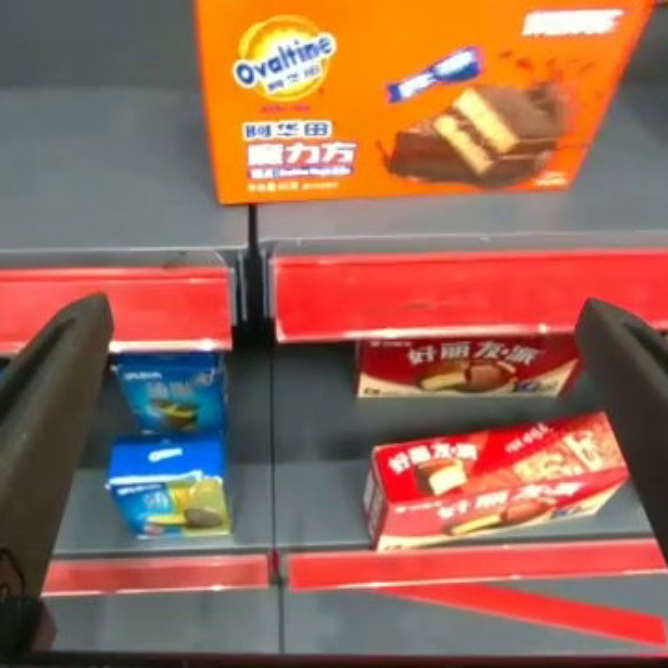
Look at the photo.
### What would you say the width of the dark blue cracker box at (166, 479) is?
approximately 9.4cm

